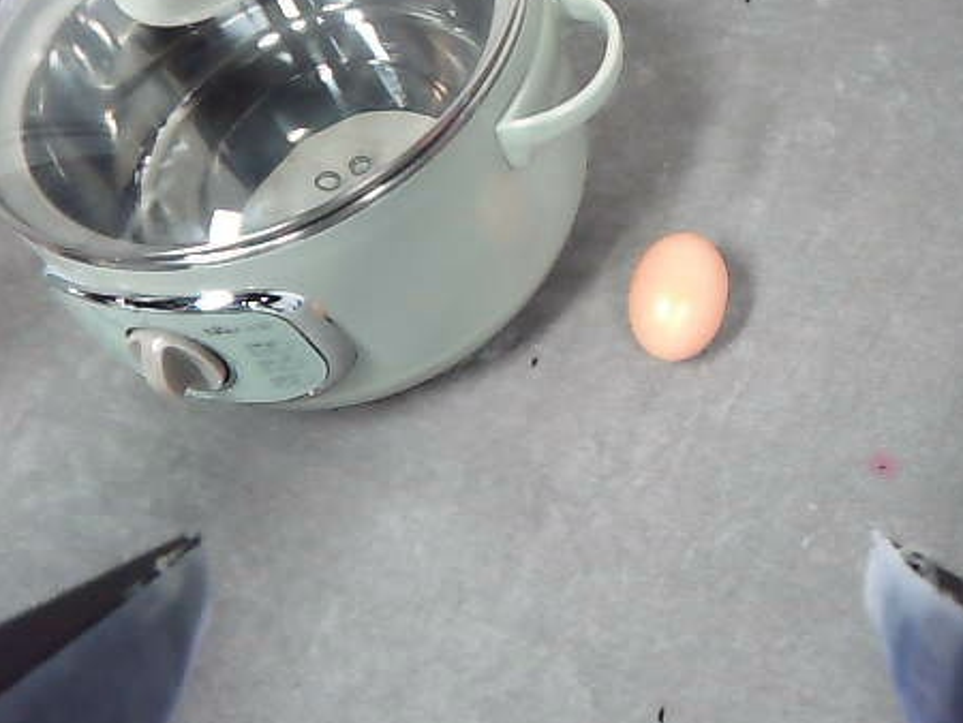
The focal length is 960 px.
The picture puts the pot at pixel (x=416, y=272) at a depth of 36 cm.
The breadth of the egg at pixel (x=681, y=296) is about 4 cm.
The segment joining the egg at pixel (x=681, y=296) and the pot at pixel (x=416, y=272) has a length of 11 cm.
